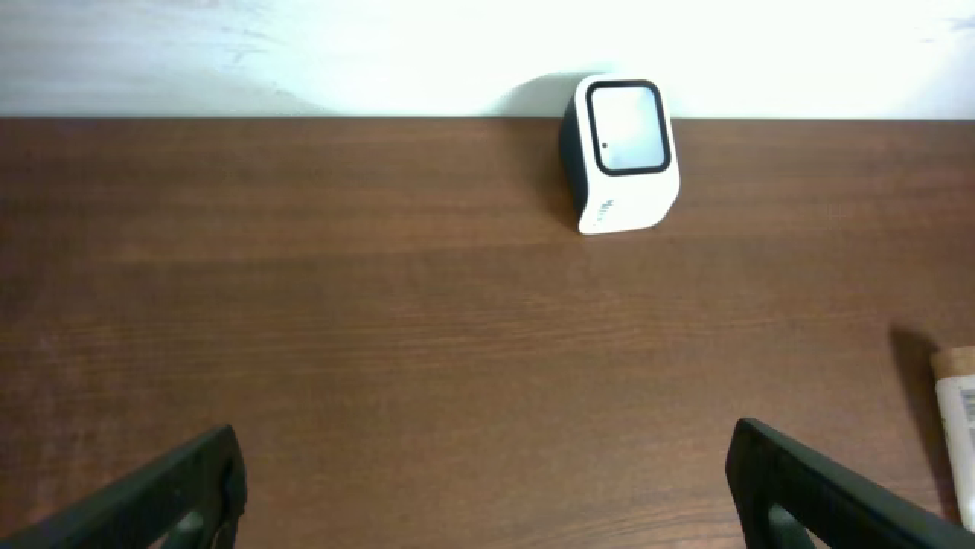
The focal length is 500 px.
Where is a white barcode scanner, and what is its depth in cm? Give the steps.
Pixel: (617, 151)
Edges: (603, 75), (632, 229)
Apparent span = √((632 − 603)² + (229 − 75)²) = 157 px
Real span ≈ 14.6 cm
Distance = focal length × real span / apparent span = 500 × 14.6 / 157 = 46.5 cm
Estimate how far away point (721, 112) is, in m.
0.57
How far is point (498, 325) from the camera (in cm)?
43.1
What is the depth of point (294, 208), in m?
0.45
